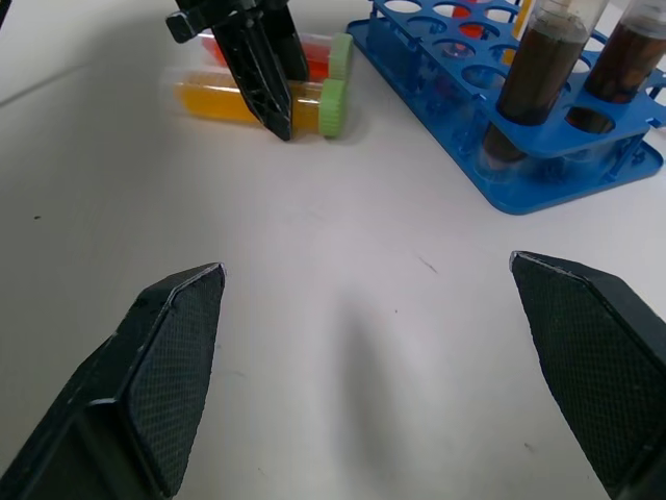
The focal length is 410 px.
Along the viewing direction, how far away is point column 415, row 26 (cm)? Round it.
Close to 29 cm.
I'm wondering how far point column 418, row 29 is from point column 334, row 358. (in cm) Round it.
My estimate is 24 cm.
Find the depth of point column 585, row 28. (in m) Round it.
Approximately 0.19 m.
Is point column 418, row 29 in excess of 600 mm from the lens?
no
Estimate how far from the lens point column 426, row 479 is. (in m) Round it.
Estimated at 0.15 m.
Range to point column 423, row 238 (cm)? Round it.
22 cm, roughly.
